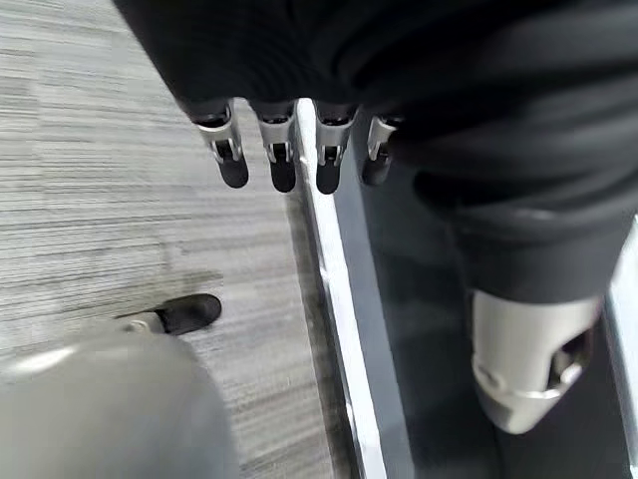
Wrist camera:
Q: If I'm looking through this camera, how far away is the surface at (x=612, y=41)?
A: The depth is 3.9 cm.
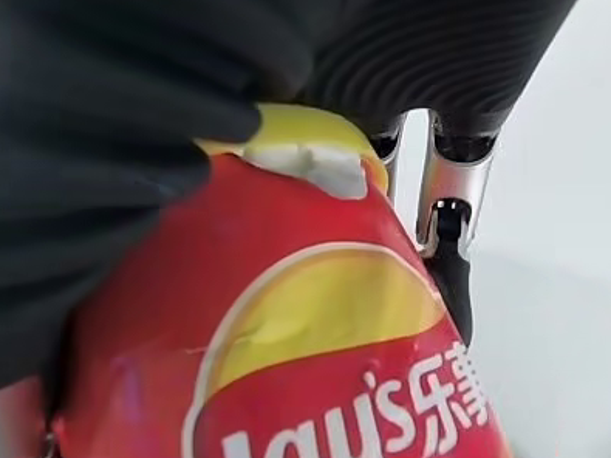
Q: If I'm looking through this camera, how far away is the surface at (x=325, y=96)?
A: The depth is 8.0 cm.
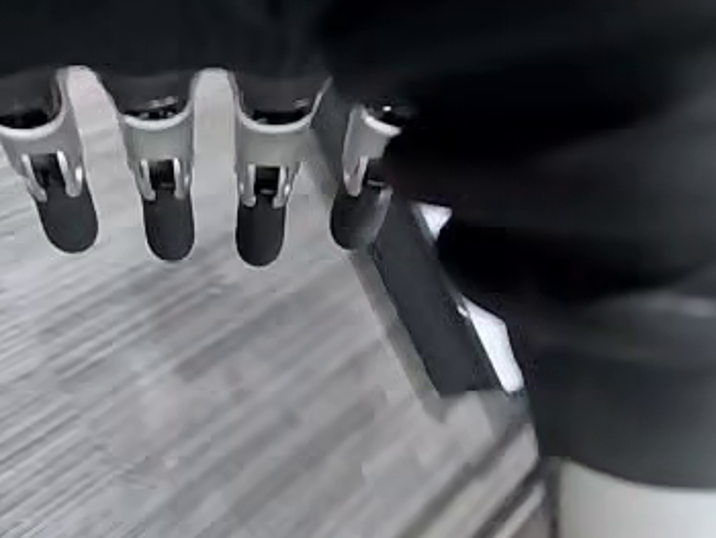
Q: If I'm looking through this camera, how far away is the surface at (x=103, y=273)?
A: The depth is 65.6 cm.
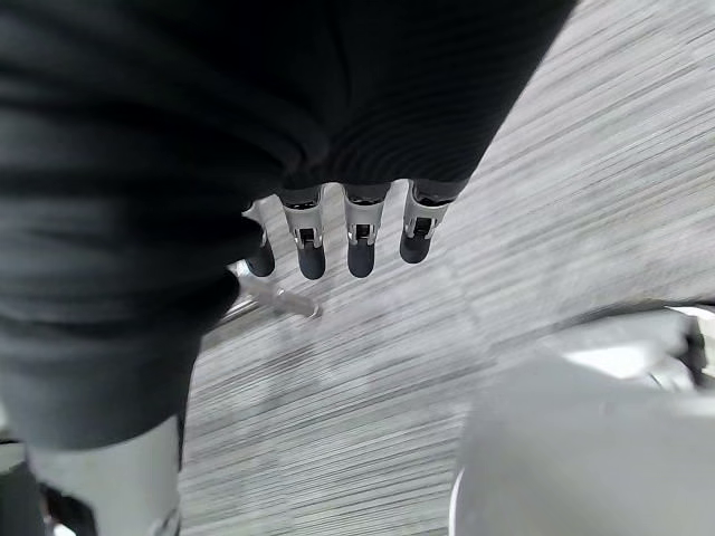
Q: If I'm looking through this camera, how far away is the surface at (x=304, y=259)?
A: The depth is 17.0 cm.
